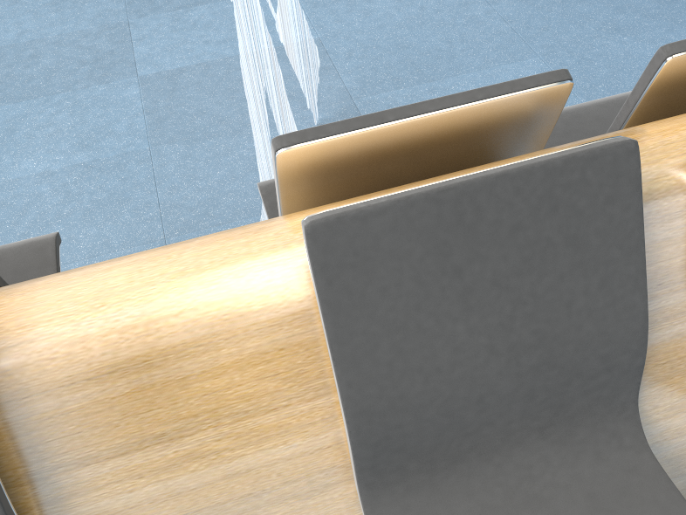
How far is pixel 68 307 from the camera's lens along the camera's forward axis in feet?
3.58

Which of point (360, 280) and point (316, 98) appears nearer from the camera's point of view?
point (360, 280)

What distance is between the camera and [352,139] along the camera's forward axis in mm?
1168

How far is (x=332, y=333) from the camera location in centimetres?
107

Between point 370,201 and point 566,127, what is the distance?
1.04 metres

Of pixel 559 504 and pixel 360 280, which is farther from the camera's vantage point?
pixel 559 504

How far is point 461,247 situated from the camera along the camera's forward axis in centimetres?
107

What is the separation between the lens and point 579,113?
6.33 feet

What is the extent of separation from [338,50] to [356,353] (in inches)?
85.6

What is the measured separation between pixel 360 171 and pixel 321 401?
1.22 ft

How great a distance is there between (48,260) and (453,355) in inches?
40.0

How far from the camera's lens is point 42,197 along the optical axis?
254cm

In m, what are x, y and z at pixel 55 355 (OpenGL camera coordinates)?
(-0.39, -0.13, -1.07)

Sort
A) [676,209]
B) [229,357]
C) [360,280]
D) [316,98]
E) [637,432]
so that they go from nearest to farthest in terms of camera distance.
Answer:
[360,280]
[229,357]
[676,209]
[637,432]
[316,98]

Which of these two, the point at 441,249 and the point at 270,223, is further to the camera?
the point at 270,223

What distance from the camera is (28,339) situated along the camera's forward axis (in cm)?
107

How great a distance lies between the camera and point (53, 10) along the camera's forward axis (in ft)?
11.5

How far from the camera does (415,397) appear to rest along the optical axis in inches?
45.0

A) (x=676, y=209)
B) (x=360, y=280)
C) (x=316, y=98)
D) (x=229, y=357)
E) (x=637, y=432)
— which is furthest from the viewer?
(x=316, y=98)

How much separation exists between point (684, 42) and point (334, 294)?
0.72 metres

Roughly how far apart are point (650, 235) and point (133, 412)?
83 centimetres

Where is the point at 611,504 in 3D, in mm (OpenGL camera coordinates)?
(427, -393, -1235)

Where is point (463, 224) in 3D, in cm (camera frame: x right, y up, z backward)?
(17, 5, -106)
